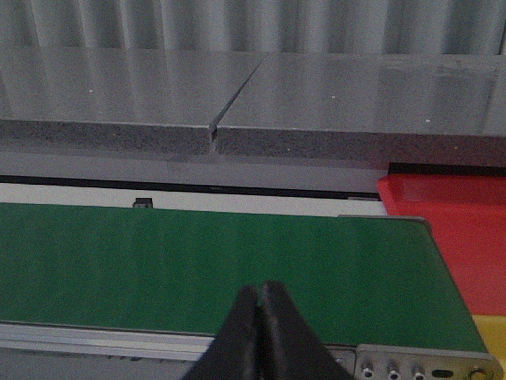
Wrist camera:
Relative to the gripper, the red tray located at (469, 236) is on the right.
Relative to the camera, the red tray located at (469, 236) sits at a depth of 48 centimeters.
